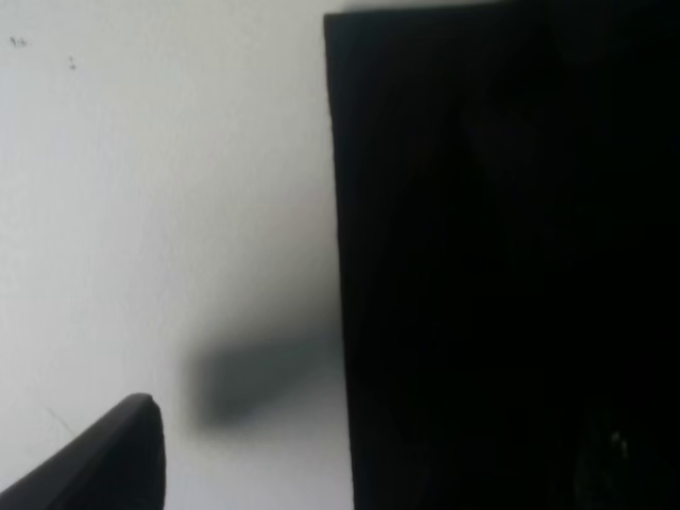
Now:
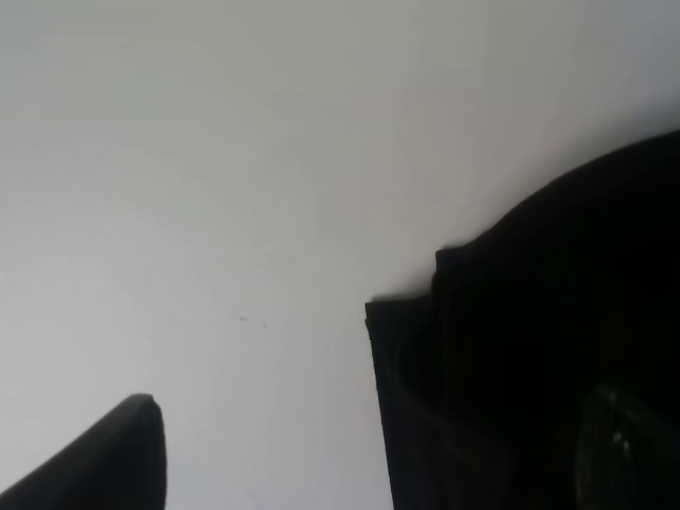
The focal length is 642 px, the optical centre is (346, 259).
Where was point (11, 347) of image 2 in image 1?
out of view
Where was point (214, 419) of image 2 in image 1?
[10, 259]
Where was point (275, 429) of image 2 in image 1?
[141, 288]
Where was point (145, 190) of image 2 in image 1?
out of view
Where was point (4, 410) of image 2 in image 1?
out of view
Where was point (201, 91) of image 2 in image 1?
out of view
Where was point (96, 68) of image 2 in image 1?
out of view
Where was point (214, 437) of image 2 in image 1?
[14, 295]
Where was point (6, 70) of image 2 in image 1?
out of view
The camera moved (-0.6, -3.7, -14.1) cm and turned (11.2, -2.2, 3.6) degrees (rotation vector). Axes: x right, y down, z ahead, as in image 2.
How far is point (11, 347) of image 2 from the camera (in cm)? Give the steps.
Same point in image 1: out of view, so can't triangulate
Depth ~ 27.1 cm
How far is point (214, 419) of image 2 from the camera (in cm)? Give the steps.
Same point in image 1: (10, 259)
Lens distortion: small
Corrected for the turn = (10, 259) rotated by (-11.2, 2.2, -3.6) degrees = (38, 405)
Disparity in x = 38 - 214 = -176 px
Pixels from centre = 38 - 346 = -308 px
Depth = (focal length * move right - pixels from centre * move ahead) / disparity = (642 * (-0.6) - (-308) * (-14.1)) / (-176) = (-385.2 - 4342.8) / (-176) = -4728 / (-176) = 26.9 cm
